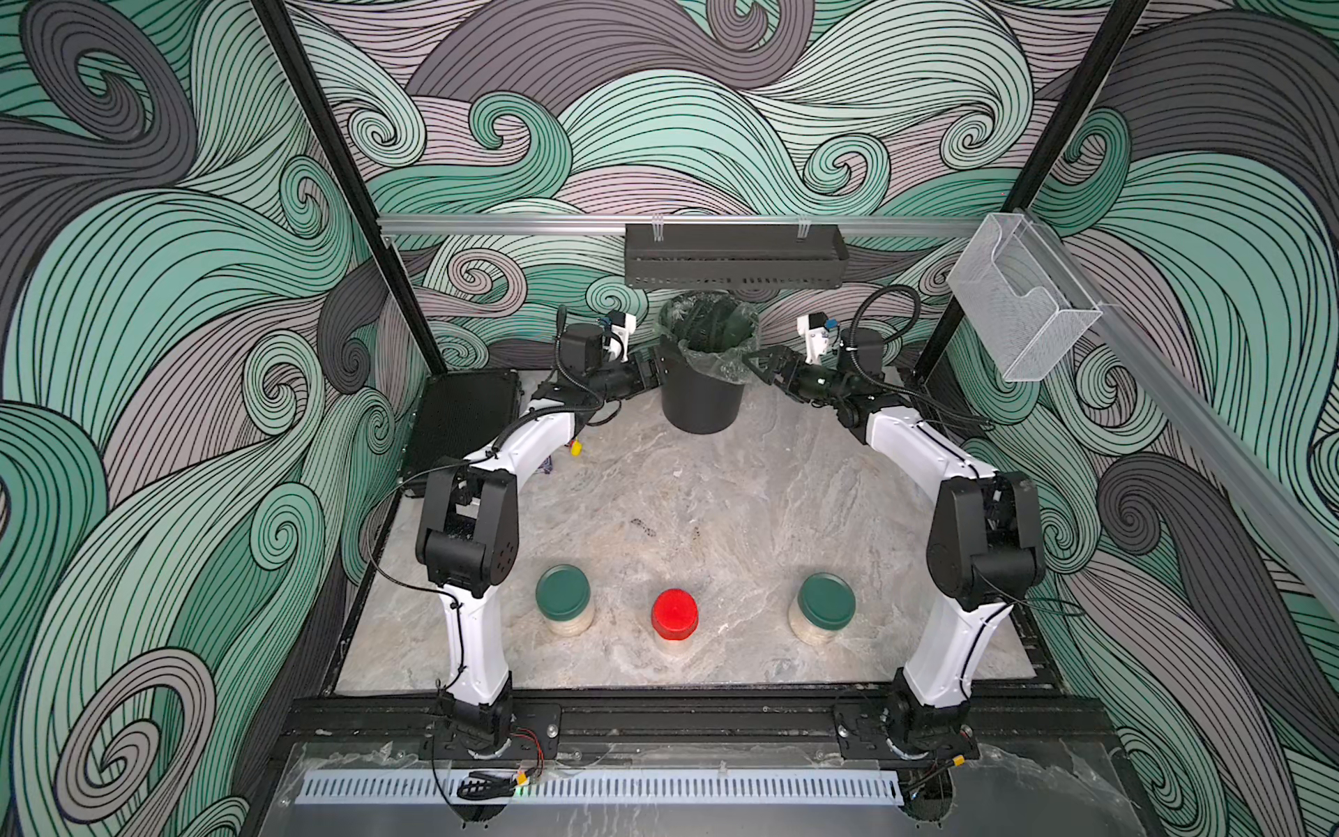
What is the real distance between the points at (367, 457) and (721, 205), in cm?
83.5
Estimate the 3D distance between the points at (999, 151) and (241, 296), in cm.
121.2
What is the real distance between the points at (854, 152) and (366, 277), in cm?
93.2
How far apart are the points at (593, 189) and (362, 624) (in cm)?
86.3
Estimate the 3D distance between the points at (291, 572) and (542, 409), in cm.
50.0
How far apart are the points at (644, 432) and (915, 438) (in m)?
0.609
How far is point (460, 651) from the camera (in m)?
0.597
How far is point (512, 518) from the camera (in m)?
0.548
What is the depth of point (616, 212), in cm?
97.0
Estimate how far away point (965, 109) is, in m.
0.834
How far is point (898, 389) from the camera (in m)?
0.727
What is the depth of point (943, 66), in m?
0.785
